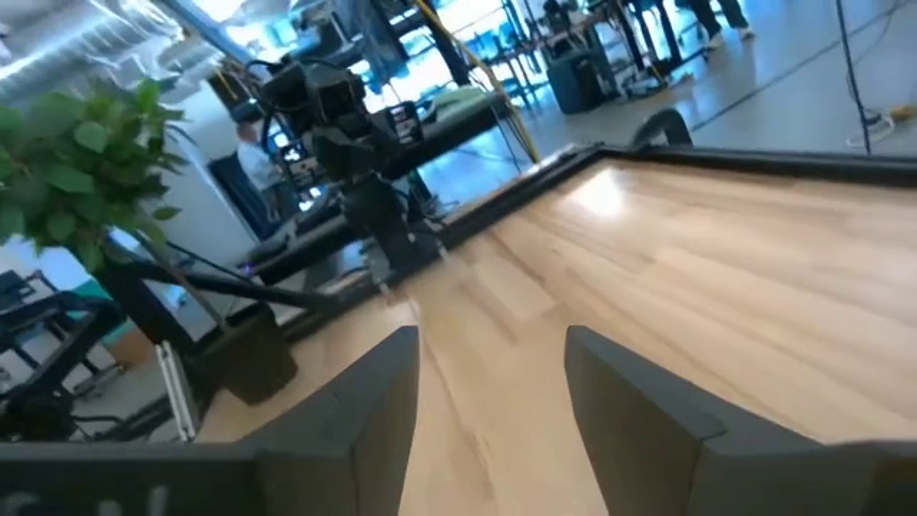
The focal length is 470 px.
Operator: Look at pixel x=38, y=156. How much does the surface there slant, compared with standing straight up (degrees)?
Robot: 11
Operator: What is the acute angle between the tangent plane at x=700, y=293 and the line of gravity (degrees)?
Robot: 90
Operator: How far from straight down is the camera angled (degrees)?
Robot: 69
